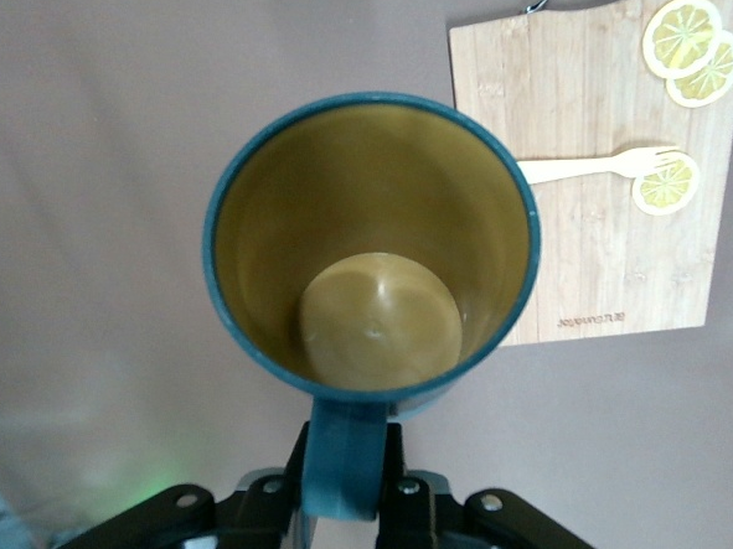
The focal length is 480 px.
Compute the depth of the surface at [385, 352] in camera coordinates.
Answer:
It's 7.5 inches away.
What depth would a depth sensor at the camera report for the handle near [346, 461]?
Answer:
Looks like 4.4 inches.
What distance separates the surface at [92, 11] from the surface at [385, 352]?
Answer:
Straight line: 17.6 inches.
Which of the surface at [686, 244] and the surface at [359, 227] is at the front, depth-wise?
Answer:
The surface at [359, 227] is nearer.
What's the z-distance of the surface at [680, 257] from the camera?
Answer:
Somewhere near 18.8 inches.
what is distance of the surface at [35, 420] to the camera
Answer:
27.2 inches.
The surface at [92, 11] — depth?
Answer:
I'd estimate 17.4 inches.
